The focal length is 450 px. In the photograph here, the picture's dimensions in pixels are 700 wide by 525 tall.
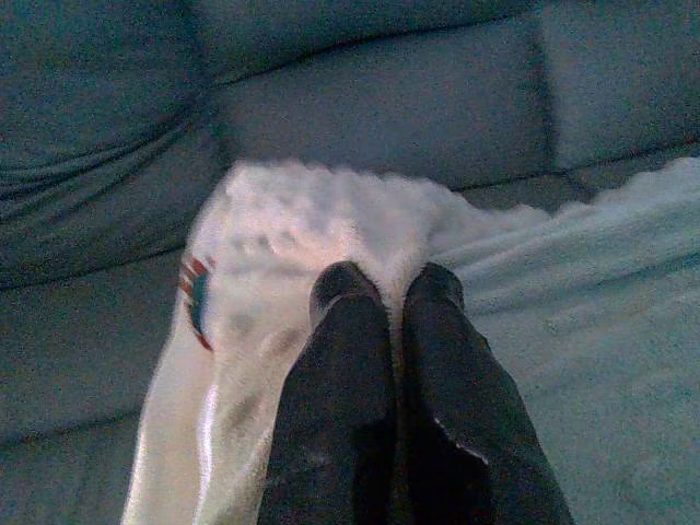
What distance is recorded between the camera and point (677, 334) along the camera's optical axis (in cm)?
9.9

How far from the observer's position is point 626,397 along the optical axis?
8.7cm

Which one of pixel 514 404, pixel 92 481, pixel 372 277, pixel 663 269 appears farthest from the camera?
pixel 92 481

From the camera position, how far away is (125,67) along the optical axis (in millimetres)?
618

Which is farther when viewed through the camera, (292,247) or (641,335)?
(292,247)

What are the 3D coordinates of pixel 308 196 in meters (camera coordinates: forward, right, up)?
(0.143, -0.014, 0.021)

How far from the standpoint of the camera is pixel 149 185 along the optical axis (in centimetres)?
67.7

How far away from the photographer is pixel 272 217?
140 mm

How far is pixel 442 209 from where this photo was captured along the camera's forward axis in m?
0.138

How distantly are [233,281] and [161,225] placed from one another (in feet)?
2.066

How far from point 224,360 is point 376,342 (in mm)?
50

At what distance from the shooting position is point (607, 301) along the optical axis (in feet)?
0.370

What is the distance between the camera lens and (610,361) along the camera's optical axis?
0.097 metres

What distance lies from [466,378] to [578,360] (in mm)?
48

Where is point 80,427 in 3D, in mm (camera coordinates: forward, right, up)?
(468, -287, -175)

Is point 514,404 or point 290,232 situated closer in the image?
point 514,404

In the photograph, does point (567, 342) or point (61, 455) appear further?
point (61, 455)

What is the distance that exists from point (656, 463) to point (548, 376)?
2.3 centimetres

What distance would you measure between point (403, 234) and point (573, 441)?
56 mm

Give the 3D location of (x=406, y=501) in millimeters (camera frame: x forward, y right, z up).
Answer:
(67, 8, -36)

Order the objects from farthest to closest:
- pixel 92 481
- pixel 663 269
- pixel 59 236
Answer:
pixel 59 236
pixel 92 481
pixel 663 269

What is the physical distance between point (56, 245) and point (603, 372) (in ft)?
2.469

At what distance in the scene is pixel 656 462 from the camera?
0.255ft
